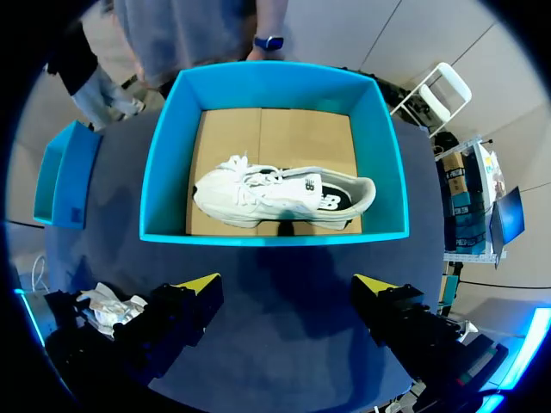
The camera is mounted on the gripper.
Pixel x=132, y=204 appears at a camera distance of 12.1 inches.
Going straight from the blue shoebox @ x=276, y=78 to pixel x=239, y=339 covers 20.5 inches.
As for the blue shoebox @ x=276, y=78 and pixel x=336, y=335, the farther away is pixel x=336, y=335.
The camera's distance to pixel x=396, y=147 comes out to 9.4 inches.
Pixel x=370, y=181 lies at roughly 9.2 inches from the camera.
The picture puts pixel x=239, y=339 at a depth of 11.8 inches.
